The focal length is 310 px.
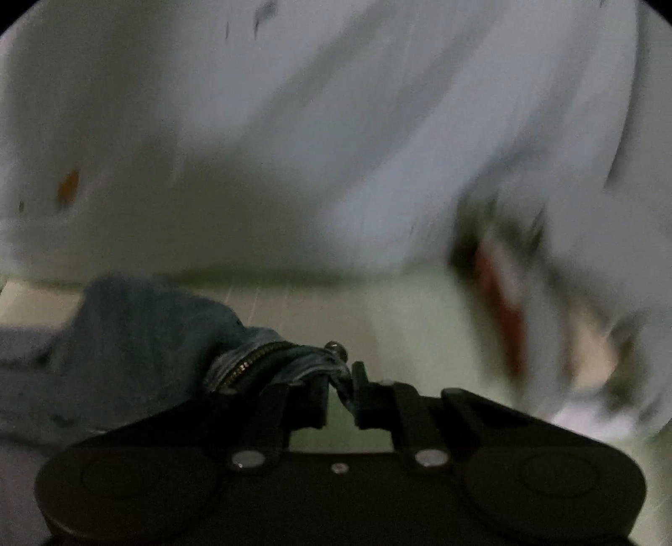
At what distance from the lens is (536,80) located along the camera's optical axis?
221 mm

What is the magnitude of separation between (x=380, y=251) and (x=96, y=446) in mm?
360

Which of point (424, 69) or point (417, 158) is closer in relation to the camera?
point (424, 69)

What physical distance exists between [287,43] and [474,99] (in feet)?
0.59

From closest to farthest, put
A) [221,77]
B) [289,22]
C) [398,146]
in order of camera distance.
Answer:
[289,22]
[221,77]
[398,146]

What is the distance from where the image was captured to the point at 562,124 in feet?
0.83

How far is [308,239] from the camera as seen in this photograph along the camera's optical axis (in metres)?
0.36

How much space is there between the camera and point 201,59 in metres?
0.20

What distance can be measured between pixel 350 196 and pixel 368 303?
0.12m

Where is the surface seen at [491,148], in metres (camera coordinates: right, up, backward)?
(0.160, 0.151, -0.282)

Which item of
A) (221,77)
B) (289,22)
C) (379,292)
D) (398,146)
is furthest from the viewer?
(379,292)

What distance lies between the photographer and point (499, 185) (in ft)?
1.03

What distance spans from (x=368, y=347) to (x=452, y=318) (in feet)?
0.33

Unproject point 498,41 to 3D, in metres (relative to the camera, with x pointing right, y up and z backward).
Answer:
(0.149, 0.234, -0.197)

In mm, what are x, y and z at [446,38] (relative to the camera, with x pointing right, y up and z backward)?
(95, 225, -200)

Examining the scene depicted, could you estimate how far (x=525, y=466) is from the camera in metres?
0.05

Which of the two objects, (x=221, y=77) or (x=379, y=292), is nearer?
(x=221, y=77)

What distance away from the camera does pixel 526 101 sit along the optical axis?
0.786 feet

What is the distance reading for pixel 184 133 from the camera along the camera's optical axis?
0.26 metres

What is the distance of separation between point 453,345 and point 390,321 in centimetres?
6.7

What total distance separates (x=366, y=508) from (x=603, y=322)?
0.26 metres

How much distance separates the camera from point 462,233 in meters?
0.37

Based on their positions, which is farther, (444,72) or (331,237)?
(331,237)
